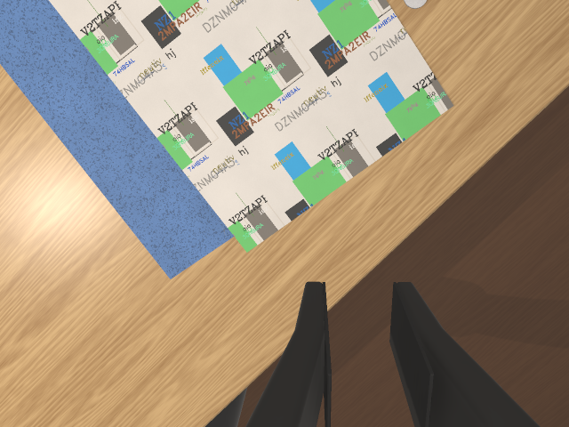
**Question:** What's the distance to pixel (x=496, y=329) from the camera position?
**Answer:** 129.3 cm

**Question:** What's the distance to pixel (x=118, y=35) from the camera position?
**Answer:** 36.1 cm

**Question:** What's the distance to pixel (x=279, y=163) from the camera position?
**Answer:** 37.3 cm

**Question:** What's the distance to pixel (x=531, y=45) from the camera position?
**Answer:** 34.0 cm

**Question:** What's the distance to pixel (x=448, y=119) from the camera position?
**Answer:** 35.7 cm

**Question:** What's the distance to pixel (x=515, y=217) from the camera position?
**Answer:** 122.0 cm

